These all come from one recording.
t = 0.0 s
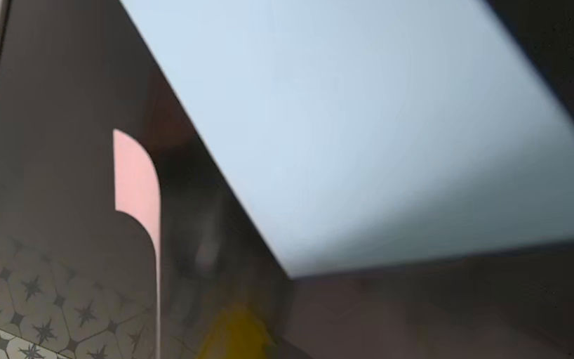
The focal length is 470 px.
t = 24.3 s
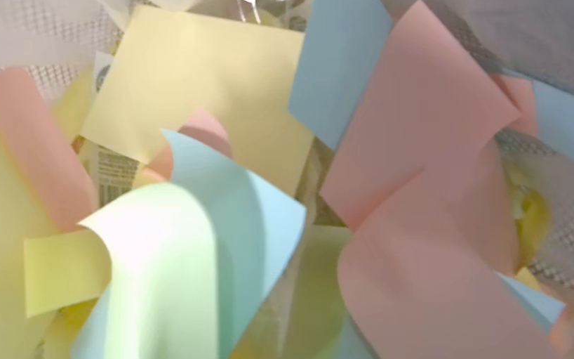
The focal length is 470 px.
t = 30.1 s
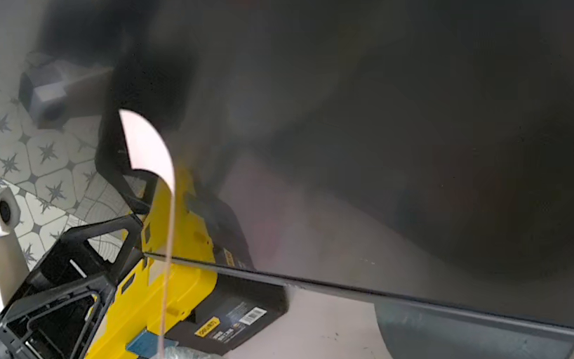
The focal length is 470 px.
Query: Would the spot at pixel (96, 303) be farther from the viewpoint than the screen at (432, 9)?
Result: yes
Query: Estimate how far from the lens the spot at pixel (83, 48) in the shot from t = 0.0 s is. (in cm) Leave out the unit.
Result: 9.3
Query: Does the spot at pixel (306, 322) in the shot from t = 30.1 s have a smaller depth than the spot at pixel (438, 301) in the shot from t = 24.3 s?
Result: no
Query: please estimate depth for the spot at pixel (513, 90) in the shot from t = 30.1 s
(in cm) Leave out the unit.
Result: 11.7
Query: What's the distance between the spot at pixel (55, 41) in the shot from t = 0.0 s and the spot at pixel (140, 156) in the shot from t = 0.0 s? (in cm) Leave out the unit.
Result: 4.2
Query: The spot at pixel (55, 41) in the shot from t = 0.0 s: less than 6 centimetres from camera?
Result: no
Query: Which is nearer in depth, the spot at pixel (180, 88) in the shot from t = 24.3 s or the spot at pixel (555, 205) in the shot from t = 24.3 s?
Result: spot at pixel (180, 88) in the shot from t = 24.3 s
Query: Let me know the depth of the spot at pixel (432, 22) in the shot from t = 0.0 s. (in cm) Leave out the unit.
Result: 7.4
